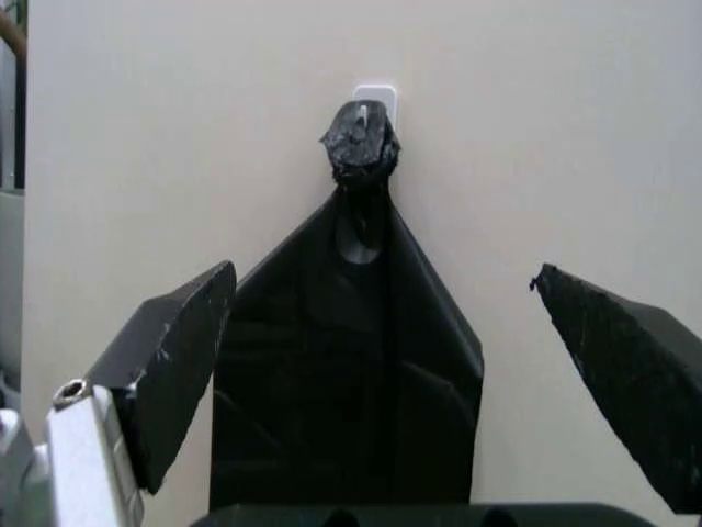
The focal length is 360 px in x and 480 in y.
1. How far is point (247, 427) from me, looking through this camera?
a: 86.9 cm
b: 39.5 cm
c: 18.0 cm
d: 8.2 cm
b
2. What is the distance between the camera and point (201, 239)?
a: 23.1 cm
b: 47.6 cm
b
3. How far does the camera sit from point (298, 130)?
a: 19.2 cm
b: 4.0 cm
c: 8.8 cm
d: 42.2 cm
d
4. camera to point (219, 393) longer than camera to point (121, 289)?
a: No
b: Yes
a
5. Depth ordering question: point (521, 387) in front of point (58, 327) relative to the camera?
a: No
b: Yes
b
